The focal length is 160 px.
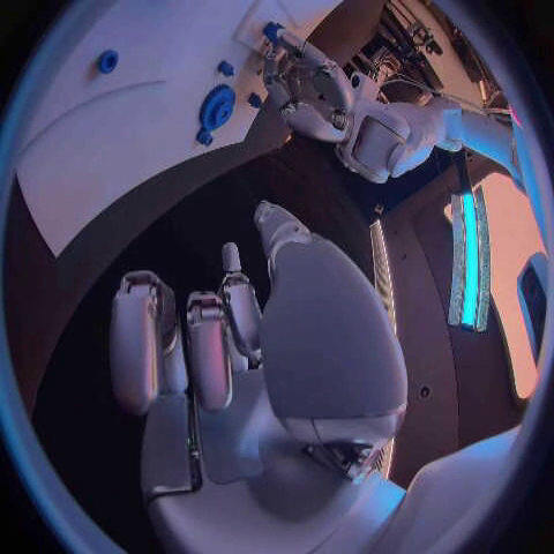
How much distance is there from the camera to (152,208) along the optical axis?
0.702 ft

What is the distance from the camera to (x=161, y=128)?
0.386ft

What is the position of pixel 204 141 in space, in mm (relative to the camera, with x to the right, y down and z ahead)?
(-103, -164, 187)

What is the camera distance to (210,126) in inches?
6.85

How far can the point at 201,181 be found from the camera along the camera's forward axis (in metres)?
0.314

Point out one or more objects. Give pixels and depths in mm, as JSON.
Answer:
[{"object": "gear", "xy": [216, 109], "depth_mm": 156}]

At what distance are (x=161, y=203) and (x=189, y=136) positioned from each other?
0.116 m

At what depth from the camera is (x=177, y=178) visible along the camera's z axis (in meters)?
0.225

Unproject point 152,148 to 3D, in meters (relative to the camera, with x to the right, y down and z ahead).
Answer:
(-0.144, -0.123, 0.127)

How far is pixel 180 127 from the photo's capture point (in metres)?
0.143

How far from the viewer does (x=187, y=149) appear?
18.7 cm

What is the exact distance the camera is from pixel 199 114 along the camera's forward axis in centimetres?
15.2
